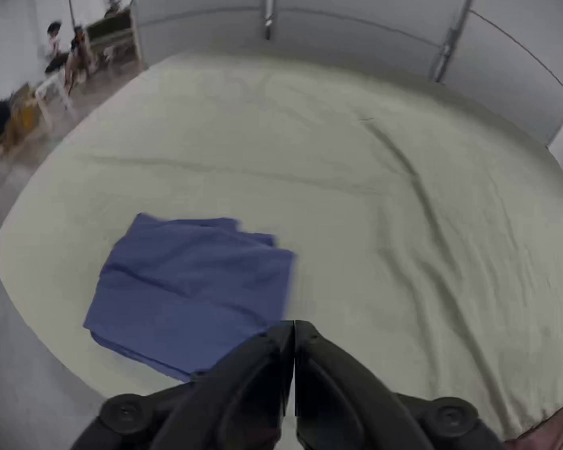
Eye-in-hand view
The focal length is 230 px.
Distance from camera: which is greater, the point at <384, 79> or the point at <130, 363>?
the point at <384, 79>
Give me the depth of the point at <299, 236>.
~11.1 inches
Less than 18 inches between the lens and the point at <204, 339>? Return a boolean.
true
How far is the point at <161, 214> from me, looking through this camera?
~11.5 inches
